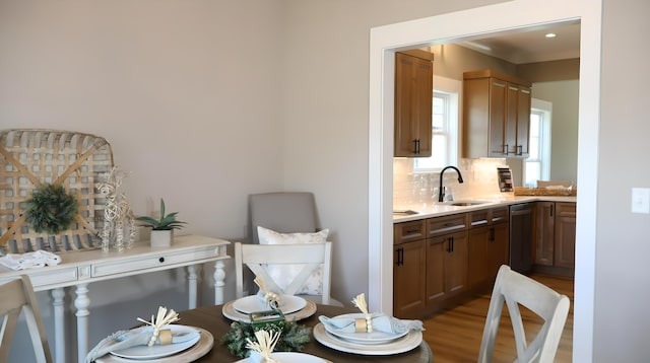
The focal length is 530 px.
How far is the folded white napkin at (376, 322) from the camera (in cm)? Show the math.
Opposite edges: (322, 322), (423, 323)
Actual span ~ 33.4 cm
Span in pixels = sqrt((423 - 322)**2 + (323 - 322)**2) = 101 px
Distance from the camera = focal length * actual span / span in pixels = 530 * 33.4 / 101 = 175.3 cm
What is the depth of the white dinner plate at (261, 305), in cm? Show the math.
Opposite edges: (232, 304), (306, 304)
Actual span ~ 28.8 cm
Span in pixels = 306 - 232 = 74 px
Distance from the camera = focal length * actual span / span in pixels = 530 * 28.8 / 74 = 206.3 cm
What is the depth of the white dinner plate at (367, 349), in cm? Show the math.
Opposite edges: (313, 335), (421, 344)
Actual span ~ 33.8 cm
Span in pixels = sqrt((421 - 313)**2 + (344 - 335)**2) = 108 px
Distance from the camera = focal length * actual span / span in pixels = 530 * 33.8 / 108 = 165.9 cm
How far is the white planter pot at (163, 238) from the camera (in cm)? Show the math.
Opposite edges: (150, 238), (173, 238)
Actual span ~ 12.6 cm
Span in pixels = 173 - 150 = 23 px
Distance from the camera = focal length * actual span / span in pixels = 530 * 12.6 / 23 = 290.3 cm
